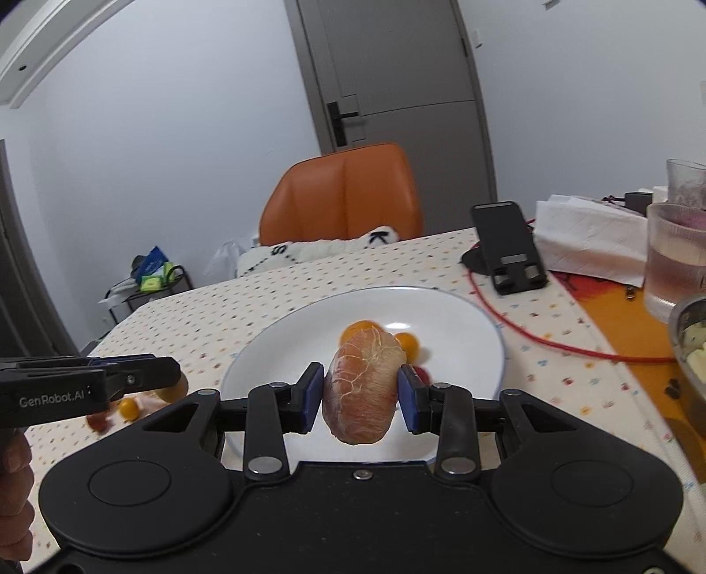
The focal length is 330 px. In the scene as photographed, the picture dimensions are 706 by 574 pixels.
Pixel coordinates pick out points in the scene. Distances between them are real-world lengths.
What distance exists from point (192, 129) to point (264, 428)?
1918mm

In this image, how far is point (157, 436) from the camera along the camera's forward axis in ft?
0.19

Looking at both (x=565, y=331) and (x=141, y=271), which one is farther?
(x=141, y=271)

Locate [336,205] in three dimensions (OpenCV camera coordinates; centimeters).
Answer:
(-7.1, -22.7, 85.1)

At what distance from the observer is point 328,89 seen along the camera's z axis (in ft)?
4.64

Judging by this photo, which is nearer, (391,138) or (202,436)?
(202,436)

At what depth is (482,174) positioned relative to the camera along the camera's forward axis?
1.61 metres

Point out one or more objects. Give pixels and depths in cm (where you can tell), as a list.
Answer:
- smaller orange fruit [407,341]
- small yellow-orange fruit [128,407]: 25.2 cm
- peeled pomelo segment [361,392]: 12.1 cm
- white plate [287,348]: 28.4 cm

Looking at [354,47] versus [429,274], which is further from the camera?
[354,47]

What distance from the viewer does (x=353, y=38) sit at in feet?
4.24

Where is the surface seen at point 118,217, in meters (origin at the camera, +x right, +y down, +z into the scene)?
(-1.590, -0.487, 1.665)

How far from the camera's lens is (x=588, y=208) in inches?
11.07

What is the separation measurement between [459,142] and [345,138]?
587 millimetres

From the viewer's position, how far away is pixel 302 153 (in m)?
1.57

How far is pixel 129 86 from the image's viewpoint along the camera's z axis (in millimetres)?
1305

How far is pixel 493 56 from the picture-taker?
43.99 inches

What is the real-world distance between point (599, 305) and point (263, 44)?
5.951 ft

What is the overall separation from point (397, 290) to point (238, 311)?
24.7cm
